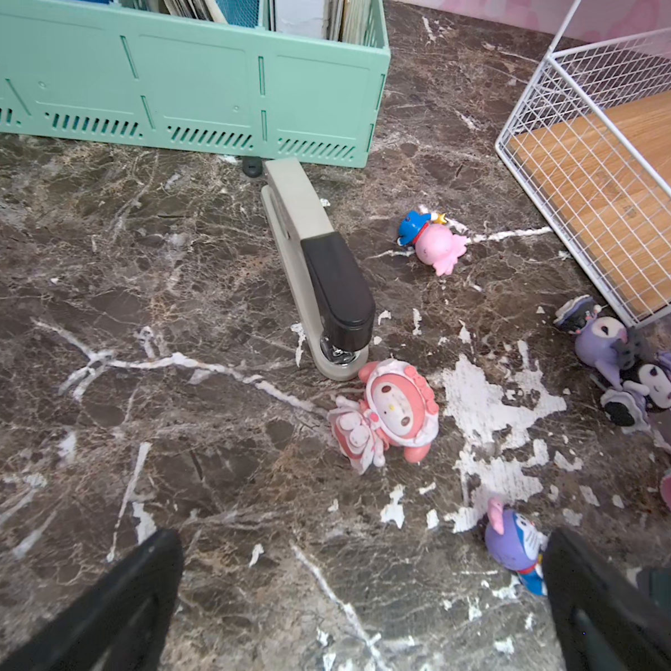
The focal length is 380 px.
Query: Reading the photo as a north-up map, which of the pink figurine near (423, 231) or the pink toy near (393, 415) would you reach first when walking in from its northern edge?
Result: the pink figurine
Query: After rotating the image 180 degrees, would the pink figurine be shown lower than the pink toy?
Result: yes
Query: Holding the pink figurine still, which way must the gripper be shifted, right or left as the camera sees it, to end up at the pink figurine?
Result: right
